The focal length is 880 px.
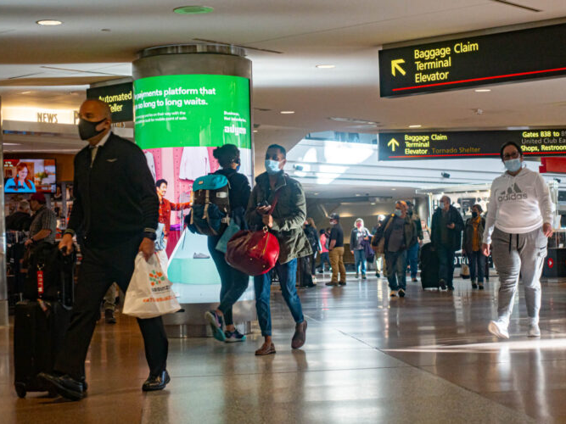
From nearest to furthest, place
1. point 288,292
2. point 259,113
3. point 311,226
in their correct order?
1. point 288,292
2. point 259,113
3. point 311,226

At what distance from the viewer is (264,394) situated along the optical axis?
17.6 feet

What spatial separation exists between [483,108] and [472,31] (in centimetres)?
634

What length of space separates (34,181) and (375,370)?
16.1 meters

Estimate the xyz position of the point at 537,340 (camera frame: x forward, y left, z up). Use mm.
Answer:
(7777, -2272, -1148)

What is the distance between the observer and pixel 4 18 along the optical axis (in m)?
8.60

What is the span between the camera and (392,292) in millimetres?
15103

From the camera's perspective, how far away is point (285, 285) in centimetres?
752

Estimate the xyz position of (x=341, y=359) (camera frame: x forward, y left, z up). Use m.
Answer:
(6.90, -0.46, -1.16)

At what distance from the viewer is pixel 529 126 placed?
19.1m

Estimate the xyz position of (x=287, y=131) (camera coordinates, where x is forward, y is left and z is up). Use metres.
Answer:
(19.58, -0.10, 1.79)

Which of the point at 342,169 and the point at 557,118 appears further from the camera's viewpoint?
the point at 342,169

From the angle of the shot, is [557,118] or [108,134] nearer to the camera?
[108,134]

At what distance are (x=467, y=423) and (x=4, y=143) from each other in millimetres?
16381

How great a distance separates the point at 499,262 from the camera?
8.39 m

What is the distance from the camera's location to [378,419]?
4.53 metres

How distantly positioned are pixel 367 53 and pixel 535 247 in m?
3.83

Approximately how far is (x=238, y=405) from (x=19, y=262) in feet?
41.8

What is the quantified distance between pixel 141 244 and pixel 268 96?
9254mm

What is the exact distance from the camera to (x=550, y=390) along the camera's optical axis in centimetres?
520

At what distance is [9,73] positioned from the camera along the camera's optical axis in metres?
11.9

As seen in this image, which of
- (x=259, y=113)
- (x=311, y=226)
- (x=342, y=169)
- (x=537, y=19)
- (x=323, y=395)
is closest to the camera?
(x=323, y=395)
